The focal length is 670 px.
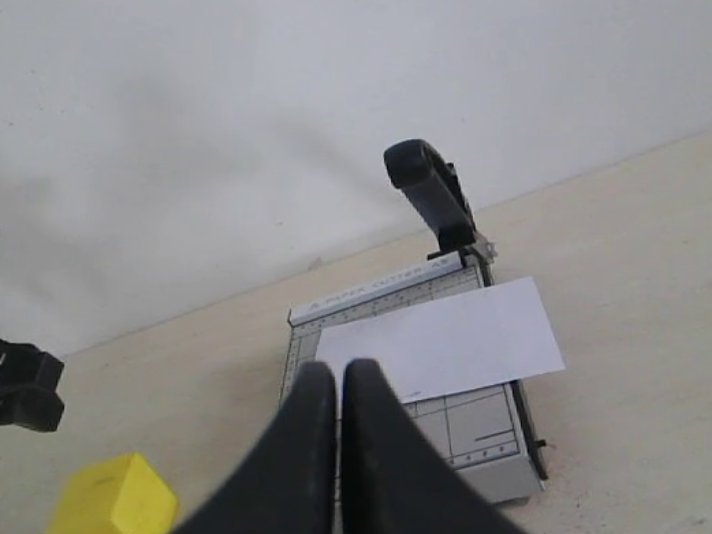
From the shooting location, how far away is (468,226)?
14.30 inches

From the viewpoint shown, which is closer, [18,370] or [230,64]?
[18,370]

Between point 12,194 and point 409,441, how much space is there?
0.747m

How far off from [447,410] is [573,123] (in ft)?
1.144

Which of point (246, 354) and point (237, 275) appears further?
point (237, 275)

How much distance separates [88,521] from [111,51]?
418 millimetres

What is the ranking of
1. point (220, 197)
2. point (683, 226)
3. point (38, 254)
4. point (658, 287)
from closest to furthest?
point (658, 287), point (683, 226), point (220, 197), point (38, 254)

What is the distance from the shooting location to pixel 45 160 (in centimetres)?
70.1

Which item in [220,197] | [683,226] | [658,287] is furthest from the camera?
[220,197]

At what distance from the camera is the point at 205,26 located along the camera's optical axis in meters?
0.617

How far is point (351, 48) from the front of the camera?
0.623 meters

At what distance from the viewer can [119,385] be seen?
73.5cm

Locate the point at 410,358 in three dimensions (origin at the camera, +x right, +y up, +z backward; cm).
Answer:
(4.0, -6.7, -50.0)

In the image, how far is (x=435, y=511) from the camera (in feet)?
0.243

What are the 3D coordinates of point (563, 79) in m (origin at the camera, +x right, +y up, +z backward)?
(0.195, 0.176, -0.632)

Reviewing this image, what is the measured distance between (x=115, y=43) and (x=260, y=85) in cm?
14.2

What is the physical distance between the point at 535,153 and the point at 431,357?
28.5 centimetres

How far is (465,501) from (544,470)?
0.365m

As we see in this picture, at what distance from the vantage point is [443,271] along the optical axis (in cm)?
57.1

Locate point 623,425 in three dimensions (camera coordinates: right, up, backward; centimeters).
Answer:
(16.4, -9.7, -42.7)

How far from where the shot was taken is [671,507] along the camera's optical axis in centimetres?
37.4

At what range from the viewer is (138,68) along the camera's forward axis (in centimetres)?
64.2

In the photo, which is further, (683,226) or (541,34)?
(541,34)
